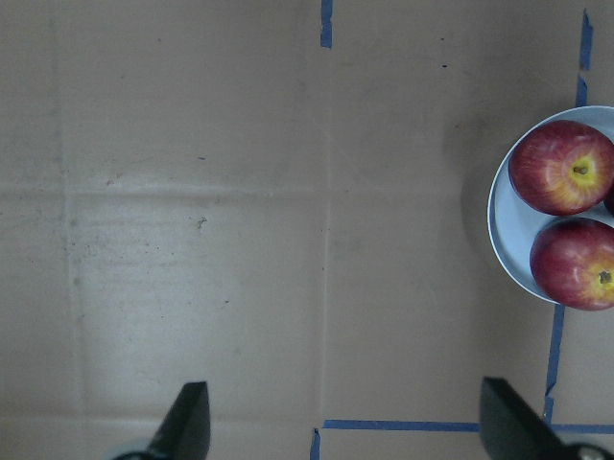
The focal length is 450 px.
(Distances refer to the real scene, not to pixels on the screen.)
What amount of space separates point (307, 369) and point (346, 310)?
0.240ft

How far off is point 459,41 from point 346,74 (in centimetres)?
10.5

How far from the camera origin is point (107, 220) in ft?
1.408

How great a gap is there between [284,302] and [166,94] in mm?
226

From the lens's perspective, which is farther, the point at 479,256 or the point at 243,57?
the point at 479,256

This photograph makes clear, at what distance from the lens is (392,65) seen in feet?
1.328

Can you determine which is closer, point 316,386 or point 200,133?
point 200,133

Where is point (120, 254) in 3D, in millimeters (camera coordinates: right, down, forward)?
(-183, 22, 434)

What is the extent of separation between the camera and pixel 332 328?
0.444m

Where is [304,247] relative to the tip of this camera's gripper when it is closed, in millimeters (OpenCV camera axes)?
(-16, -42, 271)

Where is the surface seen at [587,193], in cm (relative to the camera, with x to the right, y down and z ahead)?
(22.0, -3.0, 35.0)

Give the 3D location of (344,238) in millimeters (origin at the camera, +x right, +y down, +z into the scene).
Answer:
(35, 6, 430)

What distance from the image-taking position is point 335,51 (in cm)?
40.3

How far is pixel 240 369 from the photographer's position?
17.78 inches

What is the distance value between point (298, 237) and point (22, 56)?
0.304 meters

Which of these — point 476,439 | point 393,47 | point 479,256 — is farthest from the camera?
point 476,439

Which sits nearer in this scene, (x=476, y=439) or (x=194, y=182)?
(x=194, y=182)

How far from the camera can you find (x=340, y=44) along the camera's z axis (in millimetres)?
402

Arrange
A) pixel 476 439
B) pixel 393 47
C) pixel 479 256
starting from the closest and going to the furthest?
pixel 393 47
pixel 479 256
pixel 476 439

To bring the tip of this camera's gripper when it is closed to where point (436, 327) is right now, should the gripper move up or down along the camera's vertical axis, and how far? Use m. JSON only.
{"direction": "down", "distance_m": 0.038}

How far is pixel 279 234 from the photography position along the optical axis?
0.430m

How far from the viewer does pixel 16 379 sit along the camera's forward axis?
0.455m

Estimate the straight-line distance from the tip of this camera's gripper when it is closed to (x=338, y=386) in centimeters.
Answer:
31.0

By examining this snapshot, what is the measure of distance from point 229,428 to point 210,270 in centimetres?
16.9

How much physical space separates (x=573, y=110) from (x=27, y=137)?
498mm

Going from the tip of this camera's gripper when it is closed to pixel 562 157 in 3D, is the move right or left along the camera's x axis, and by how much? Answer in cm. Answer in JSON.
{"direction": "right", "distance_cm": 18.7}

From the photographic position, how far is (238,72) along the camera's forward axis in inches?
16.01
